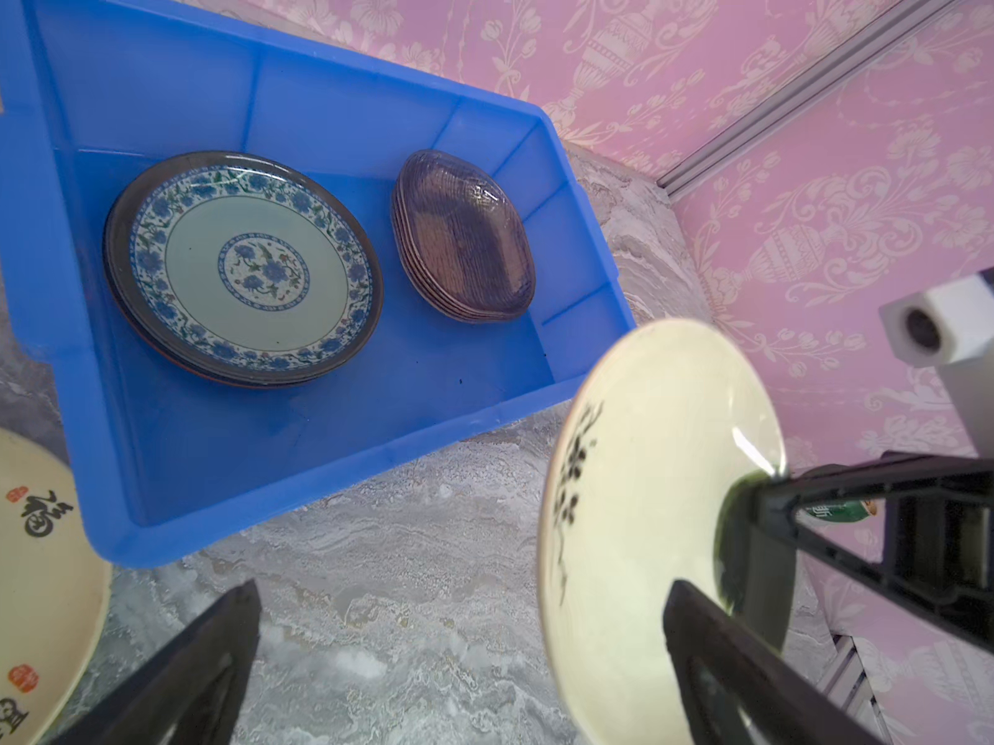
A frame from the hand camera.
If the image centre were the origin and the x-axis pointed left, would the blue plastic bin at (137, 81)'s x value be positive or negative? positive
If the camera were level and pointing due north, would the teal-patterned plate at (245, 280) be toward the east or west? west
